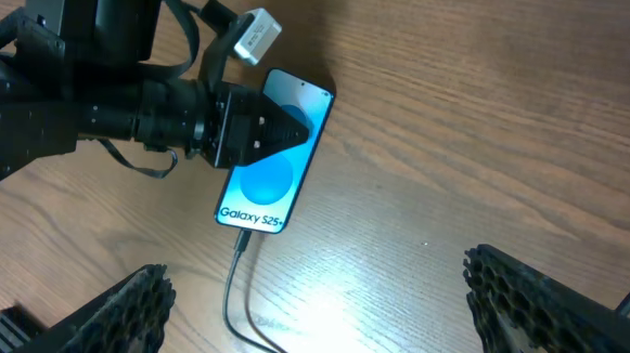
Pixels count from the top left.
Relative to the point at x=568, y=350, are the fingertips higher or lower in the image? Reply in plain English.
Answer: The fingertips are higher in the image.
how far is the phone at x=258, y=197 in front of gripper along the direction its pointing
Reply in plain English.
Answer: Only counting the approach direction, the phone at x=258, y=197 is forward of the fingertip plane by 23.1 cm.
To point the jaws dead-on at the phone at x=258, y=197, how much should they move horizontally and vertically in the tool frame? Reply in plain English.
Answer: Aligning the claw with the phone at x=258, y=197 in gripper coordinates takes 4.8 cm to the left and 11.2 cm down.
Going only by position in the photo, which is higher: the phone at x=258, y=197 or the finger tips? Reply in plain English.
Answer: In the photo, the phone at x=258, y=197 appears higher than the finger tips.
